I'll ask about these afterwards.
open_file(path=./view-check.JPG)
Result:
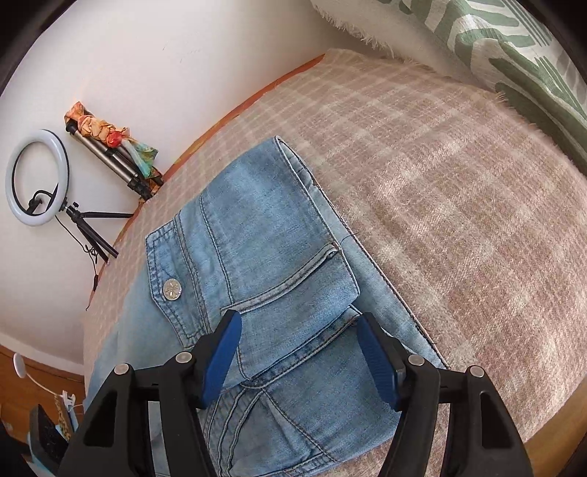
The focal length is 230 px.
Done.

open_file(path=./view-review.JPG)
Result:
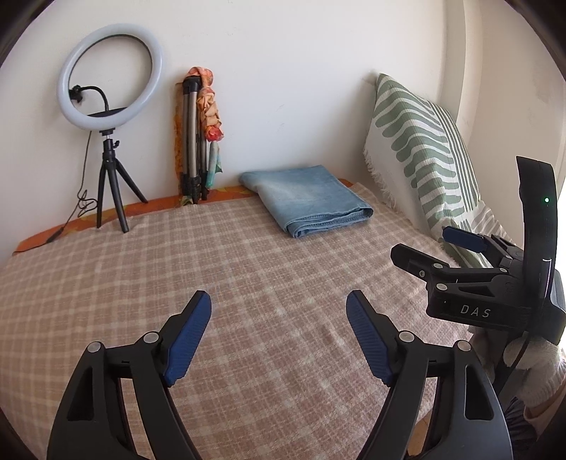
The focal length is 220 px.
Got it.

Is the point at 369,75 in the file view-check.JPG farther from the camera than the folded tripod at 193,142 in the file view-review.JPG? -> no
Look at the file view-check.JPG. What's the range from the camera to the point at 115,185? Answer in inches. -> around 16.9 inches
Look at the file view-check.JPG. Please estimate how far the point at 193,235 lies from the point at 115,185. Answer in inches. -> around 19.1 inches
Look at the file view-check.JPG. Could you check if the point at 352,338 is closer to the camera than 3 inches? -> no
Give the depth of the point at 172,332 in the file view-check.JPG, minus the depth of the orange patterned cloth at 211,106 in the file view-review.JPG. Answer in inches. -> -8.5 inches
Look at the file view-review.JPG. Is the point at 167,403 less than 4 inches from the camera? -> yes
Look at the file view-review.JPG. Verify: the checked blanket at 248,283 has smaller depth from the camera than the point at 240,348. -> no
